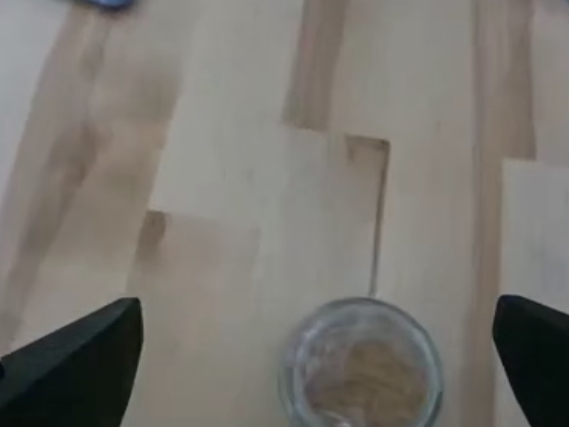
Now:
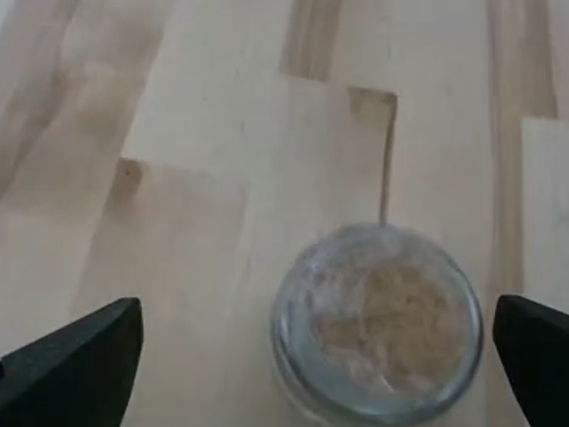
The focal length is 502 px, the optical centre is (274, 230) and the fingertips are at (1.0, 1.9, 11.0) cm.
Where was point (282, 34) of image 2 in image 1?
[285, 84]
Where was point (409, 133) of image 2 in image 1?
[399, 177]
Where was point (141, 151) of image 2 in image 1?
[164, 203]
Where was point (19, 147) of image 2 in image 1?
[60, 201]
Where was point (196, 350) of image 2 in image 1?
[215, 379]
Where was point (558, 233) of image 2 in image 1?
[531, 267]
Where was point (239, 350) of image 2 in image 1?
[253, 379]
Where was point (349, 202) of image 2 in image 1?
[346, 248]
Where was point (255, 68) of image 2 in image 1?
[261, 119]
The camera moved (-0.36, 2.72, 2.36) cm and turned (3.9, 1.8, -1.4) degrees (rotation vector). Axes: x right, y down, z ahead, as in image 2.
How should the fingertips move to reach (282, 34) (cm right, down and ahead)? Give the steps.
In image 1: (285, 84)
Lens distortion: small
Corrected for the turn = (285, 84) rotated by (-3.9, -1.8, 1.4) degrees = (272, 121)
Disparity in y = 121 − 34 = 87 px
Pixels from centre = 121 − 230 = -109 px
Depth = (focal length × move down − pixels from centre × move ahead) / disparity = (502 × 2.72 − (-109) × 2.36) / 87 = (1365.44 − (-257.24)) / 87 = 1622.68 / 87 = 18.7 cm
Right of the camera = (x − centre x) × depth / focal length = (282 − 274) × 18.7 / 502 = 0.3 cm
Down from the camera = (y − centre y) × depth / focal length = (34 − 230) × 18.7 / 502 = -7.3 cm
Offset = (right, down, depth) − fingertips = (0.3, -7.3, 18.7) − (1.0, 1.9, 11.0) = (-0.7, -9.2, 7.7) cm
Would closing now pinch that exact spot? no
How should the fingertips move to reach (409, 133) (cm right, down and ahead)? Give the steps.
In image 1: (399, 177)
Lens distortion: small
Corrected for the turn = (399, 177) rotated by (-3.9, -1.8, 1.4) degrees = (383, 214)
Disparity in y = 214 − 133 = 81 px
Pixels from centre = 214 − 230 = -16 px
Depth = (focal length × move down − pixels from centre × move ahead) / disparity = (502 × 2.72 − (-16) × 2.36) / 81 = (1365.44 − (-37.76)) / 81 = 1403.2 / 81 = 17.3 cm
Right of the camera = (x − centre x) × depth / focal length = (409 − 274) × 17.3 / 502 = 4.7 cm
Down from the camera = (y − centre y) × depth / focal length = (133 − 230) × 17.3 / 502 = -3.3 cm
Offset = (right, down, depth) − fingertips = (4.7, -3.3, 17.3) − (1.0, 1.9, 11.0) = (3.7, -5.2, 6.3) cm
Would closing now pinch that exact spot? no
